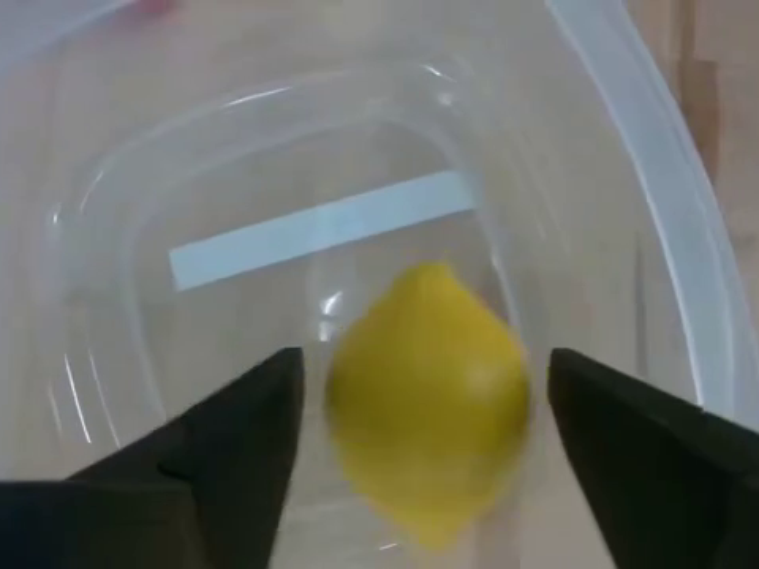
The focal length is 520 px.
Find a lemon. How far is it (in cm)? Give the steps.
Location: (429, 400)
Opposite edges: (354, 488), (506, 325)
Apparent span = √((506 - 354)² + (488 - 325)²) = 223 px
Physical span ≈ 4.7 cm
Distance = focal length · physical span / apparent span = 520 · 4.7 / 223 = 11.0 cm
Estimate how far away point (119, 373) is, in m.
0.149
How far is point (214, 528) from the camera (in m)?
0.062
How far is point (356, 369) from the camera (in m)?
0.108
